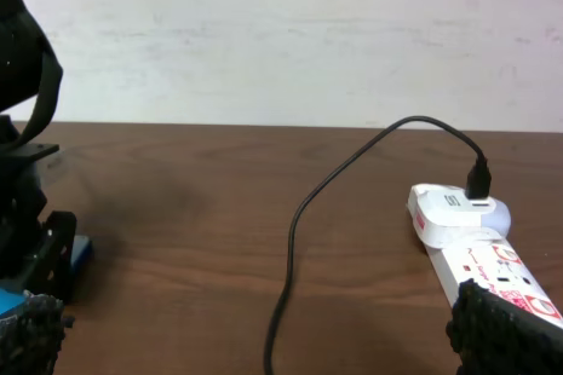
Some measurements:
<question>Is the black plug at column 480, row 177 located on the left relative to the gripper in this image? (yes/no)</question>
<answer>no</answer>
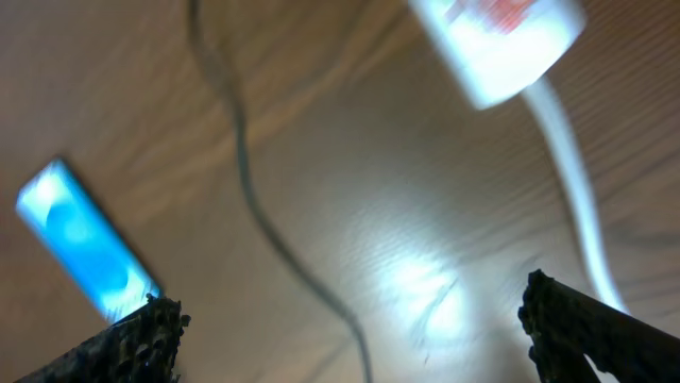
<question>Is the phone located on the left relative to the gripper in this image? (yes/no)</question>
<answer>yes</answer>
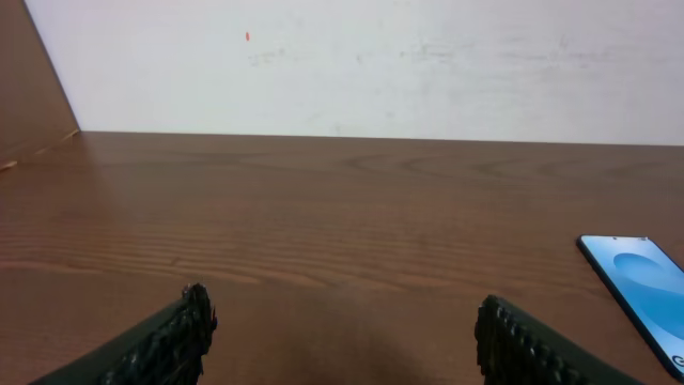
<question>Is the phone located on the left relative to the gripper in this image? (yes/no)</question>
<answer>no</answer>
